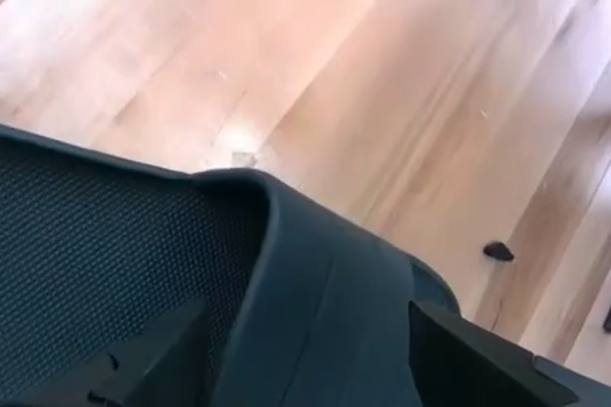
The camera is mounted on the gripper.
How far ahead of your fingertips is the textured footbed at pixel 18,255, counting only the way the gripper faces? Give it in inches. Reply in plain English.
Still 1.0 inches.
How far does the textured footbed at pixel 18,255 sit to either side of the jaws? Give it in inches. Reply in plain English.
Something like 3.5 inches to the left.
